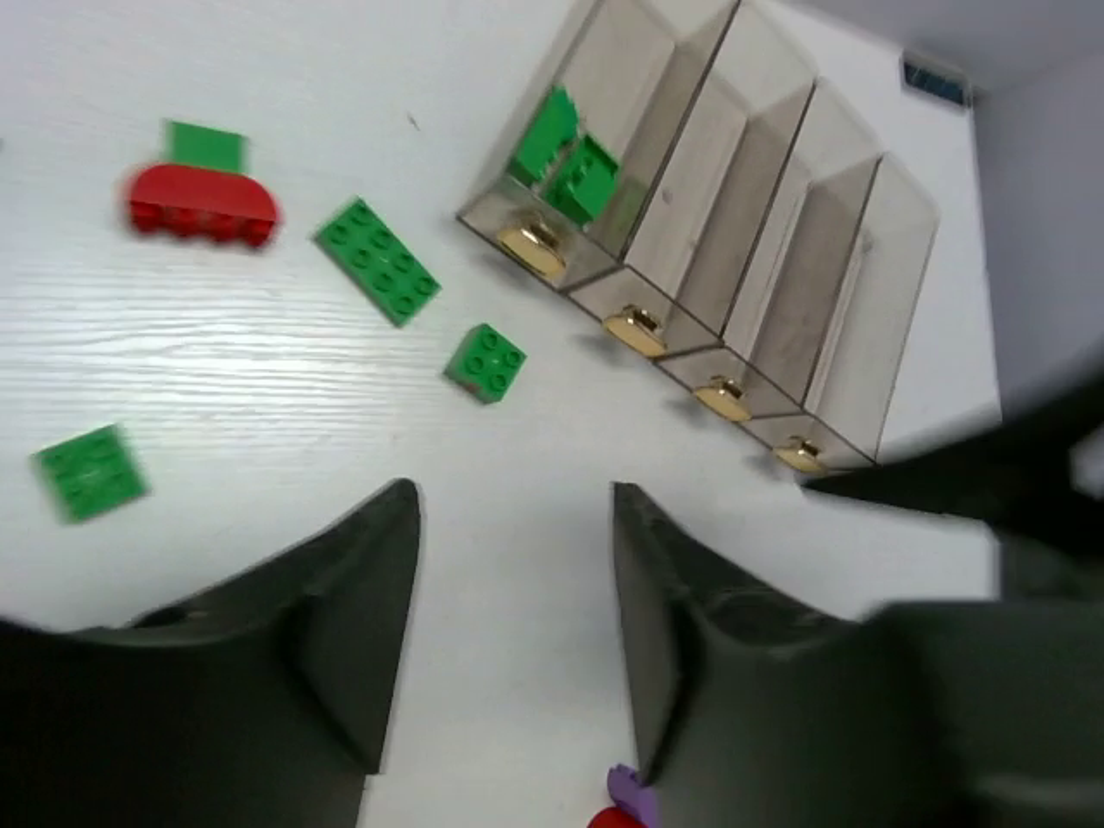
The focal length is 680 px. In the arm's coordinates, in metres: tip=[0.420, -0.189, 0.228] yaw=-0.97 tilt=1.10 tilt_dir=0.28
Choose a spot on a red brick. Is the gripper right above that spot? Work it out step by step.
Red brick: pixel (204, 197)
Spot straight below the gripper: (303, 502)
Error right in the picture ≈ -0.055 m
Error up in the picture ≈ 0.131 m
Picture right, in the arm's axes = (cos(yaw), sin(yaw)) = (cos(-0.97), sin(-0.97)) = (0.565, -0.825)
Picture up, in the arm's axes = (-sin(yaw), cos(yaw)) = (0.825, 0.565)
Move = error right × picture right + error up × picture up = -0.055 × (0.565, -0.825) + 0.131 × (0.825, 0.565) = (0.077, 0.119) m
New position = tip + move = (0.420, -0.189) + (0.077, 0.119) = (0.497, -0.070) m
Distance to move = √(0.077² + 0.119²) = 0.142 m
Lined up (within 0.02 m)? 0.142 ≥ 0.02, so no
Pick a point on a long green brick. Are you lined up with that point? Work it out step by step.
Long green brick: pixel (376, 259)
Spot straight below the gripper: (303, 502)
Error right in the picture ≈ 0.029 m
Error up in the picture ≈ 0.126 m
Picture right, in the arm's axes = (cos(yaw), sin(yaw)) = (cos(-0.97), sin(-0.97)) = (0.565, -0.825)
Picture up, in the arm's axes = (-sin(yaw), cos(yaw)) = (0.825, 0.565)
Move = error right × picture right + error up × picture up = 0.029 × (0.565, -0.825) + 0.126 × (0.825, 0.565) = (0.120, 0.047) m
New position = tip + move = (0.420, -0.189) + (0.120, 0.047) = (0.540, -0.142) m
Distance to move = √(0.120² + 0.047²) = 0.129 m
Lined up (within 0.02 m)? 0.129 ≥ 0.02, so no
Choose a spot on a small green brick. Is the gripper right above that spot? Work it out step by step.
Small green brick: pixel (487, 363)
Spot straight below the gripper: (303, 502)
Error right in the picture ≈ 0.089 m
Error up in the picture ≈ 0.076 m
Picture right, in the arm's axes = (cos(yaw), sin(yaw)) = (cos(-0.97), sin(-0.97)) = (0.565, -0.825)
Picture up, in the arm's axes = (-sin(yaw), cos(yaw)) = (0.825, 0.565)
Move = error right × picture right + error up × picture up = 0.089 × (0.565, -0.825) + 0.076 × (0.825, 0.565) = (0.113, -0.030) m
New position = tip + move = (0.420, -0.189) + (0.113, -0.030) = (0.533, -0.219) m
Distance to move = √(0.113² + (-0.030)²) = 0.117 m
Lined up (within 0.02 m)? 0.117 ≥ 0.02, so no
